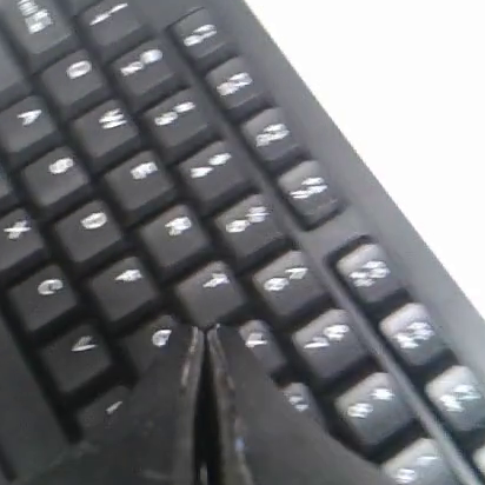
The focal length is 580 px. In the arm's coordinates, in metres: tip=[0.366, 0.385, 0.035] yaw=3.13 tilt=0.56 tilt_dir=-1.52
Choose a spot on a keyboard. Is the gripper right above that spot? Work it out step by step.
Keyboard: at (88, 165)
Spot straight below the gripper: (203, 390)
Offset right in the picture ≈ -0.034 m
Offset up in the picture ≈ 0.061 m
Picture right, in the arm's axes = (cos(yaw), sin(yaw)) = (cos(3.13), sin(3.13)) = (-1.000, 0.012)
Picture up, in the arm's axes = (-sin(yaw), cos(yaw)) = (-0.012, -1.000)
Move = offset right × picture right + offset up × picture up = -0.034 × (-1.000, 0.012) + 0.061 × (-0.012, -1.000) = (0.033, -0.061) m
Target = tip + move = (0.366, 0.385) + (0.033, -0.061) = (0.399, 0.324) m
Distance to move = √(0.033² + (-0.061)²) = 0.069 m
Lined up (within 0.02 m)? 0.069 ≥ 0.02, so no
